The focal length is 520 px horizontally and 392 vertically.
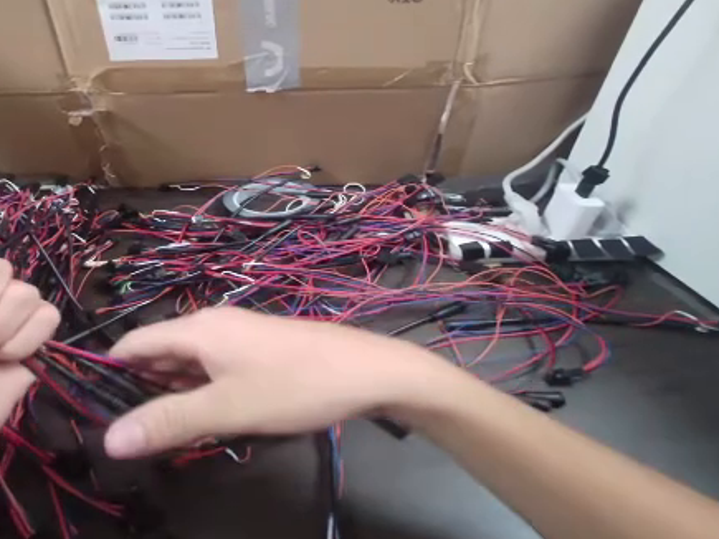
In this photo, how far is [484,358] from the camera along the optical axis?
444 mm

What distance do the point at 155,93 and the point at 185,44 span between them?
0.076 m

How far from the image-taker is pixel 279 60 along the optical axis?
41.6cm

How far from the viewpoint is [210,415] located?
9.03 inches

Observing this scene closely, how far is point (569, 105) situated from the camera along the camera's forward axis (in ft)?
1.761

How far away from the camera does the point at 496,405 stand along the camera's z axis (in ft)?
0.807

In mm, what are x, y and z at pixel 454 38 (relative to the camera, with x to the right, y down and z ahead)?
(90, -261, 425)

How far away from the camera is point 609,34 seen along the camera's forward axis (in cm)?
47.0

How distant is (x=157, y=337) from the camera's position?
0.820ft

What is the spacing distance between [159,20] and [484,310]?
1.377 feet

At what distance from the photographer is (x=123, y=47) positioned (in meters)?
0.378

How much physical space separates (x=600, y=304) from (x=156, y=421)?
1.254ft

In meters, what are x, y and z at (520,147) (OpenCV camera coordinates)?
(0.171, -0.171, 0.576)

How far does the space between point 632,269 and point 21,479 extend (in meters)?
0.512

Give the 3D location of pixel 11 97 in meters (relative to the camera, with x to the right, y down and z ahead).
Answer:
(-0.340, -0.211, 0.423)

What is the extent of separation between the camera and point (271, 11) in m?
0.374
